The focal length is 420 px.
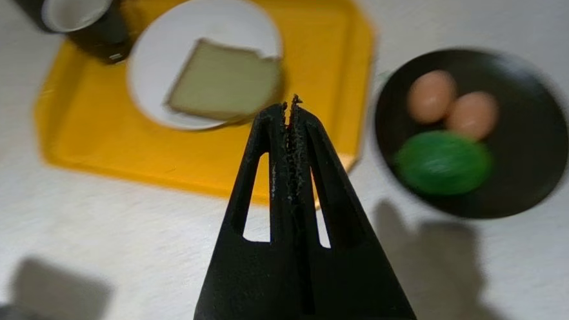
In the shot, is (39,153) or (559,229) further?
(39,153)

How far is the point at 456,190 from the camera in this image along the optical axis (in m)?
0.420

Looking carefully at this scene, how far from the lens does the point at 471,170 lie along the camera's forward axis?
410mm

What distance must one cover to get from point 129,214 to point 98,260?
0.210 ft

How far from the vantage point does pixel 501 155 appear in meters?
0.468

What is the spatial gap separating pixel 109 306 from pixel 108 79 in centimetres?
30.6

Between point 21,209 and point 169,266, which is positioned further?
point 21,209

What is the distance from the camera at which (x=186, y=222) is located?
0.484 metres

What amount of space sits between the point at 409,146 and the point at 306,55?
195 mm

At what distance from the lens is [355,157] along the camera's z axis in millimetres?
473

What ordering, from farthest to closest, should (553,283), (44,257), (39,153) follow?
(39,153), (44,257), (553,283)

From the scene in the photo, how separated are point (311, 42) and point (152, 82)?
220 mm

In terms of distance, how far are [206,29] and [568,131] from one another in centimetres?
44.0

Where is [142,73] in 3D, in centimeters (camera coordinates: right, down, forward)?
(-19.3, -11.7, 54.2)

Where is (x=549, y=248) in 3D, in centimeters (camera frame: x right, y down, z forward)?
(26.2, 8.7, 44.0)

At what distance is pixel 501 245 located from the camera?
17.51 inches

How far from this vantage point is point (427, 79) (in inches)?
18.44

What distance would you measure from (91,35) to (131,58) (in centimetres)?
8.1

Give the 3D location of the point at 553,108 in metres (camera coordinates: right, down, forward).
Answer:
(0.286, -0.055, 0.466)

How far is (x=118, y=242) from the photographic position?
48.5cm

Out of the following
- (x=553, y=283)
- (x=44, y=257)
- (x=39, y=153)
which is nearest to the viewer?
(x=553, y=283)

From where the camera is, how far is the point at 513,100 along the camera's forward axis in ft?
1.585
